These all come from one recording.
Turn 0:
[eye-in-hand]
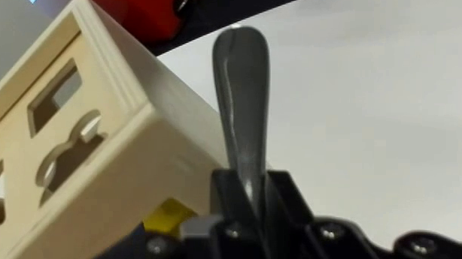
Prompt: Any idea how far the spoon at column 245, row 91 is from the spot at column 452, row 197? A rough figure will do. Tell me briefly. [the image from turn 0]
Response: roughly 5 in

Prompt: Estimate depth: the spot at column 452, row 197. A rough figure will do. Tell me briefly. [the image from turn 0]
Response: Approximately 10 in.

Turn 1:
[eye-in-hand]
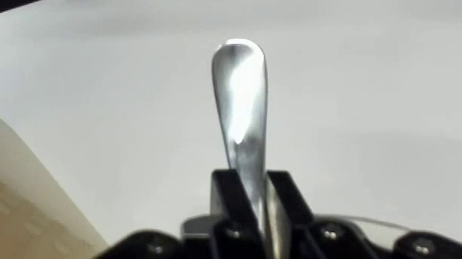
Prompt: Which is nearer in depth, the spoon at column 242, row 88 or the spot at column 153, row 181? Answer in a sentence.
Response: The spoon at column 242, row 88 is the nearer one.

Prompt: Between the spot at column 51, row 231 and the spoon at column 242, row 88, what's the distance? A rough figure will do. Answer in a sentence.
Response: They're about 4 in apart.

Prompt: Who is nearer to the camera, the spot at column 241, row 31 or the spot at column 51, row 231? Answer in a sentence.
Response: It's the spot at column 51, row 231.

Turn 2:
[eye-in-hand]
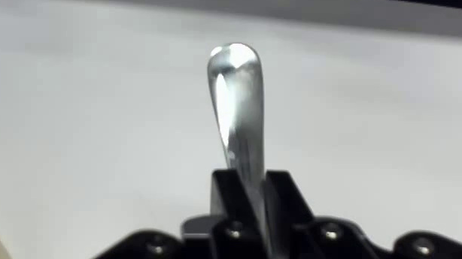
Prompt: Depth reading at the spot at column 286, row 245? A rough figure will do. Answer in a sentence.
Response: The camera is 6 in from the spot at column 286, row 245.

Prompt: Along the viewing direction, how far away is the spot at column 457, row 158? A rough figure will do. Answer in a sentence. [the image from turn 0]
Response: It's 10 in away.

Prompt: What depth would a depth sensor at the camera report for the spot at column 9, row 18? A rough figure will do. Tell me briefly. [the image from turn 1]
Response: Around 16 in.

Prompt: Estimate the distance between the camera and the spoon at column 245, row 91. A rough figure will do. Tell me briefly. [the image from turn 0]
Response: Somewhere near 7 in.

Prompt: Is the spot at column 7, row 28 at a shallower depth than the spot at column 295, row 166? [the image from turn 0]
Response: no

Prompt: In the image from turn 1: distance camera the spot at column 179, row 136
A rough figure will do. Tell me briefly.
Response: Somewhere near 11 in.

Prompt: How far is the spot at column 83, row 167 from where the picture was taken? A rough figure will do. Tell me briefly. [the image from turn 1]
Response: Around 11 in.

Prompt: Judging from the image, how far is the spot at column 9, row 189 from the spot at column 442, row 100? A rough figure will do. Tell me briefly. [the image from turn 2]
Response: Just about 9 in.

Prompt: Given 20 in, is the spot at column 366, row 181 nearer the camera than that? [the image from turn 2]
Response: yes

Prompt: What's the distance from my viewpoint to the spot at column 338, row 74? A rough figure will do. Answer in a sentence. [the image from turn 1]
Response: I'd estimate 10 in.

